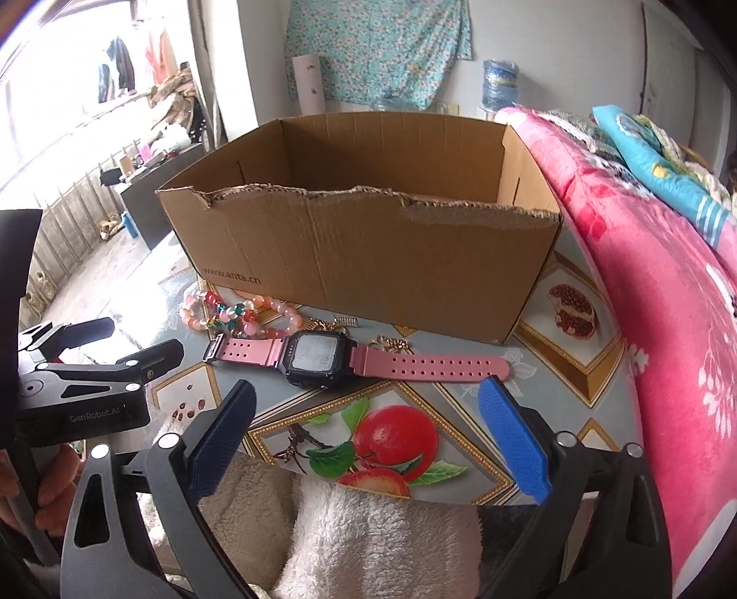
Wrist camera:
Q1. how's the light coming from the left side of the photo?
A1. very bright, washed out

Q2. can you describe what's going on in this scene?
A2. a gripper with two blue-padded fingers is reaching toward a table with a fruit-patterned top. a watch, some beaded jewelry and an open cardboard box are on the table. there's a pink blanket on the right, and a bright area with a railing on the left.

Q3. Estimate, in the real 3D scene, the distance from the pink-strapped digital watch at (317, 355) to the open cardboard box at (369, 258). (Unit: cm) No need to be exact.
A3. ~7 centimetres

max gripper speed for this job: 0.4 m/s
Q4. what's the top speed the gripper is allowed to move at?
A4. 0.4 m/s

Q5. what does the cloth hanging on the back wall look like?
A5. it's a light teal cloth with a small floral print.

